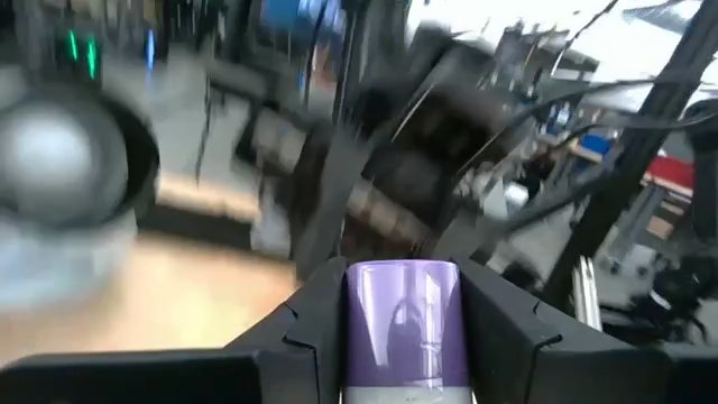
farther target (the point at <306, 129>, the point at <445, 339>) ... the point at <306, 129>
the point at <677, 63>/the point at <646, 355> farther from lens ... the point at <677, 63>
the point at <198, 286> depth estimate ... 36.3 centimetres
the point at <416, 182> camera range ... 20.0 centimetres
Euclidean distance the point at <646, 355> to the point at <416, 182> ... 16.4 centimetres
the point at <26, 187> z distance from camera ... 23.9 centimetres
